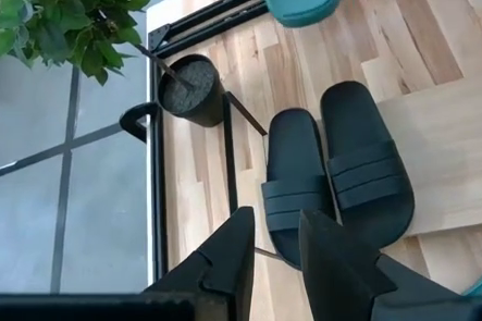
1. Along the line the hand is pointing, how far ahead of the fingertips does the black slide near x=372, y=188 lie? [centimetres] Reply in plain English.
Measured along the approach axis, the fingertips are short of the black slide near x=372, y=188 by 30.7 cm.
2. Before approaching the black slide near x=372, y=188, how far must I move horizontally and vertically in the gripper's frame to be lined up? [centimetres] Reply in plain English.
The alignment correction needed for the black slide near x=372, y=188 in the gripper's frame is 14.1 cm right and 12.4 cm down.
